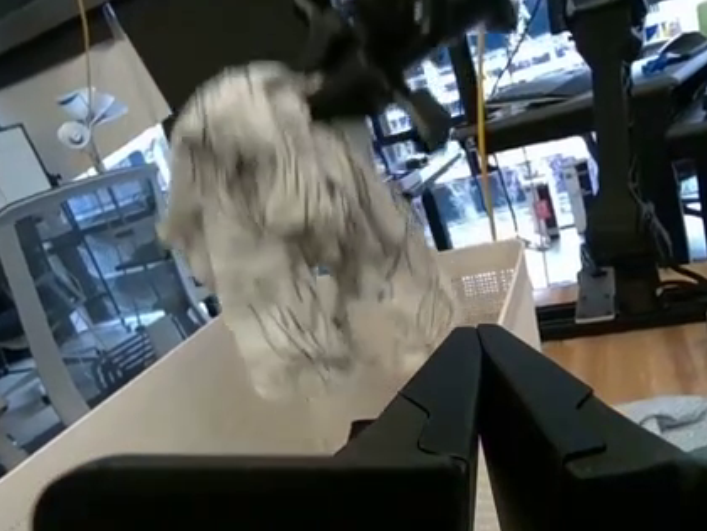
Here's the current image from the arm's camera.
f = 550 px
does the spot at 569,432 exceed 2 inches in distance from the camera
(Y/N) Y
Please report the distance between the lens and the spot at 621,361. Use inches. 25.3 inches
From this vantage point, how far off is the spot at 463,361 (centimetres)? 8.4 centimetres
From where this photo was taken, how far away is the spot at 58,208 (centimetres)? 130.8 centimetres
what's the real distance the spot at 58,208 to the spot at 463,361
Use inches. 55.4 inches
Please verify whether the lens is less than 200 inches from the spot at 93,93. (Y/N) Y
